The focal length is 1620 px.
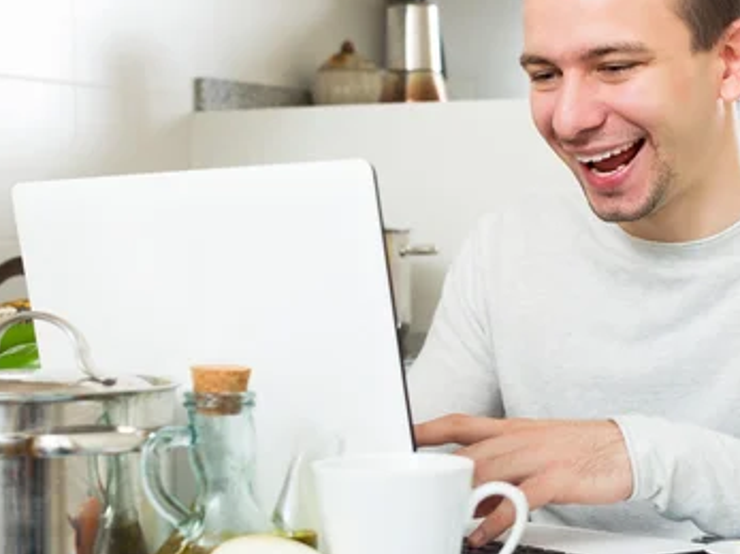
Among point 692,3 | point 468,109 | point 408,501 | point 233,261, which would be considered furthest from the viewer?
point 468,109

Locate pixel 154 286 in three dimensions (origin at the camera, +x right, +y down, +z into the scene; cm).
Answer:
(-16, 1, 119)

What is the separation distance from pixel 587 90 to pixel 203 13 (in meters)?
1.39

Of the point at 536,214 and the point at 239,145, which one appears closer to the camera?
the point at 536,214

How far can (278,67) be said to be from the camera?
311cm

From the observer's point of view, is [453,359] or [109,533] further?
[453,359]

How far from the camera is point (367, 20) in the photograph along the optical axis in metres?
3.42

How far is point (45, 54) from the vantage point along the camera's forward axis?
2.48 metres

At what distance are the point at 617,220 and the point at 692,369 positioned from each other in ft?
0.66

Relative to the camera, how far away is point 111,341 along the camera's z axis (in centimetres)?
123

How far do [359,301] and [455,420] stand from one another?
333 mm

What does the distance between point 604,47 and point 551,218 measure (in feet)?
1.12

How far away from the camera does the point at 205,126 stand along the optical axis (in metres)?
2.85

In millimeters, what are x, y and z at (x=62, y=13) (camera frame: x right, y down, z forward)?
(-470, -404, 2517)

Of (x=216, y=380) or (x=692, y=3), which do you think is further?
(x=692, y=3)

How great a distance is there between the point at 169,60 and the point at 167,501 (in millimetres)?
1841

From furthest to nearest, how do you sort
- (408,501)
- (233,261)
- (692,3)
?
(692,3) > (233,261) > (408,501)

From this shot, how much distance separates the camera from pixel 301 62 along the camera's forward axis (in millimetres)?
3185

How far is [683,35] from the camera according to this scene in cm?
166

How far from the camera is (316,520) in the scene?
3.40ft

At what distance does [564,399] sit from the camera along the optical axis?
181cm

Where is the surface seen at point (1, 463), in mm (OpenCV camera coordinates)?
(-231, 117, 1030)

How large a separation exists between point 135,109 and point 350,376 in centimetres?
168
